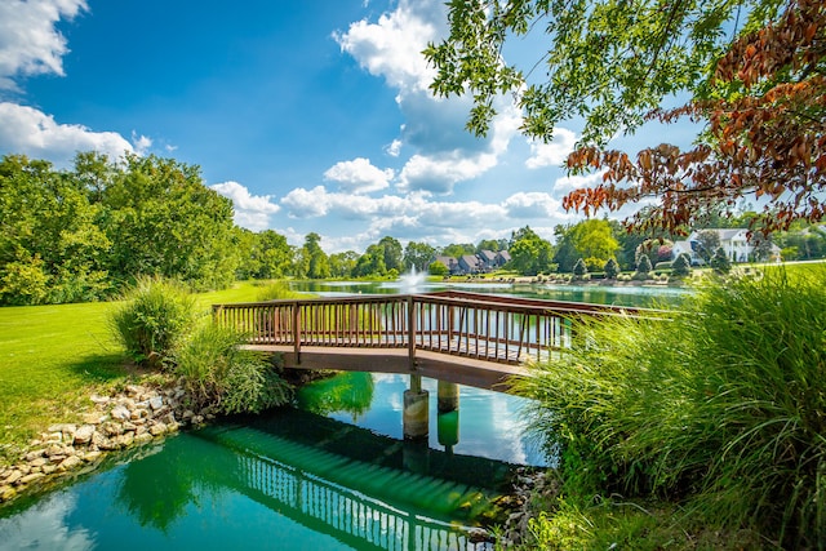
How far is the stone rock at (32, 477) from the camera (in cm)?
555.5
